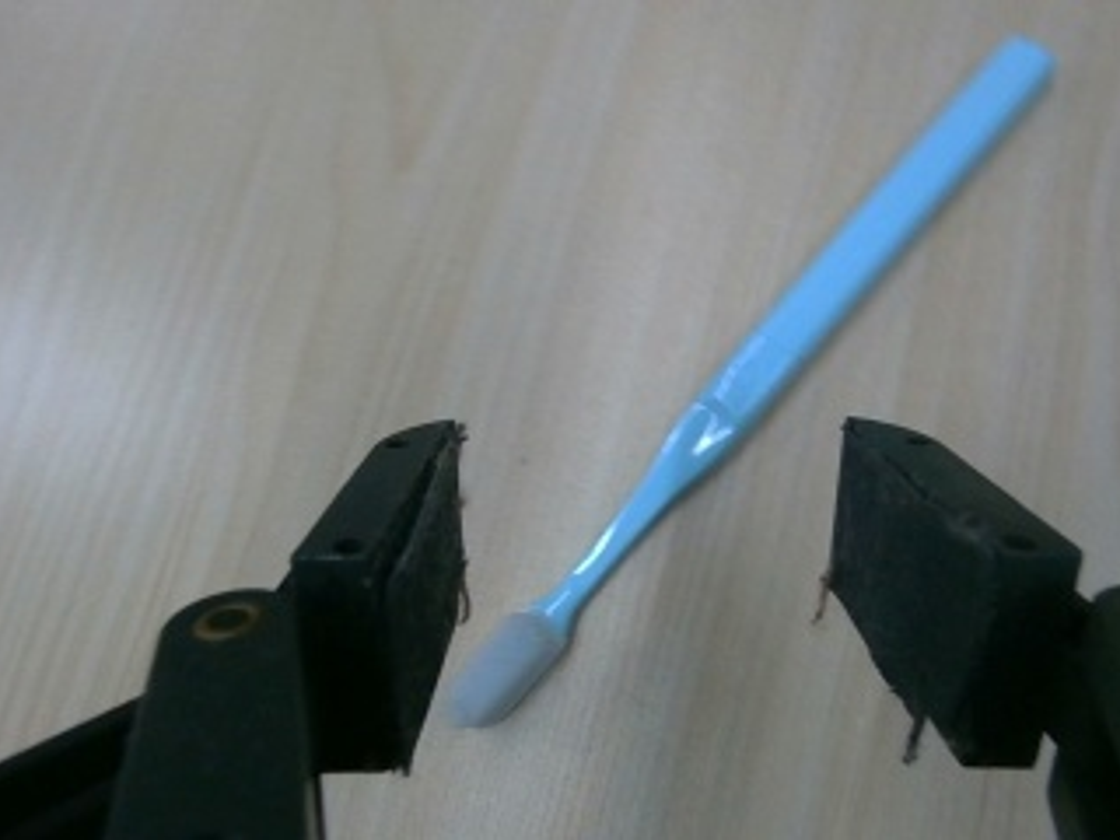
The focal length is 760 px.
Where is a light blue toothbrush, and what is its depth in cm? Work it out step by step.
Position in the image: (761, 376)
Endpoints: (461, 722), (1039, 46)
Size in the image = sqrt((1039 - 461)**2 + (722 - 46)**2) = 889 px
Real size ~ 19.0 cm
Distance = focal length * real size / size in the image = 760 * 19.0 / 889 = 16.2 cm
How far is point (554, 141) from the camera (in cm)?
18.9
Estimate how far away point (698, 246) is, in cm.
17.3
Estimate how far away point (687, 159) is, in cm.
17.9
